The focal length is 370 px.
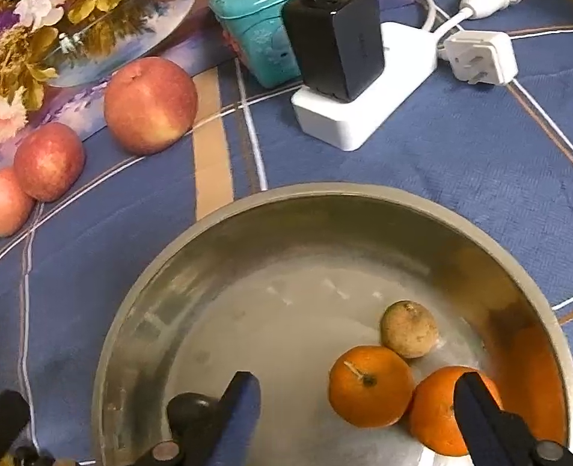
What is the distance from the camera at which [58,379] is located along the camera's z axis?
0.216 meters

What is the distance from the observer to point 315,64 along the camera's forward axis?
0.196 m

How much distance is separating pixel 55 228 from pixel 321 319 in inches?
10.25

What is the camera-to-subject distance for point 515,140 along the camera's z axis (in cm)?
19.8

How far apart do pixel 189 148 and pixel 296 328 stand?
0.538ft

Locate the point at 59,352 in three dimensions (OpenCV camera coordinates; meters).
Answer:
(-0.173, 0.079, 0.226)

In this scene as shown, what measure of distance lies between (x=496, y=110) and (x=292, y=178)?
14.7cm

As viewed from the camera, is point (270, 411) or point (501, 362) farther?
point (270, 411)

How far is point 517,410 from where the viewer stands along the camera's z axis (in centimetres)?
12.4

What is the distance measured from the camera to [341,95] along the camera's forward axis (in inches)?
8.17

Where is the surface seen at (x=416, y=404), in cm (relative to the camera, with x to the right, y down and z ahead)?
(5.1, 6.8, 12.9)

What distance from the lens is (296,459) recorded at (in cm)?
15.2

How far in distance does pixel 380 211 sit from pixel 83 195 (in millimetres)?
261

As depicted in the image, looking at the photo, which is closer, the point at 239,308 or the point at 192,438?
the point at 192,438

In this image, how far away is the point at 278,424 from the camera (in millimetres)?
163

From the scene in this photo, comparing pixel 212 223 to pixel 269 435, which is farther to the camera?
pixel 212 223

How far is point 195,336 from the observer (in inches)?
7.73
